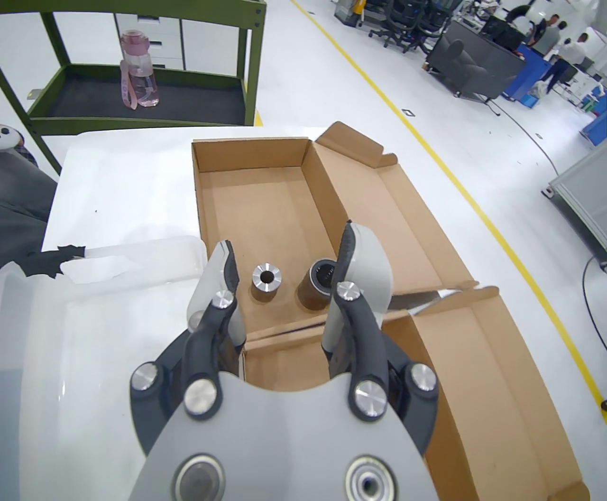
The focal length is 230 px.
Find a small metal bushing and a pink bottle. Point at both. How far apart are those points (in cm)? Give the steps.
Small metal bushing: pixel (266, 279), depth ≈ 30.4 cm
Pink bottle: pixel (133, 42), depth ≈ 61.0 cm
Difference across the image ≈ 76.0 cm
Depth difference = 61.0 - 30.4 = 30.6 cm
Total distance = √(difference across the image² + depth difference²) = √(76.0² + 30.6²) = 81.9 cm
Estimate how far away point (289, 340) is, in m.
0.244
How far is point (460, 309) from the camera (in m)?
0.363
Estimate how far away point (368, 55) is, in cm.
271.8
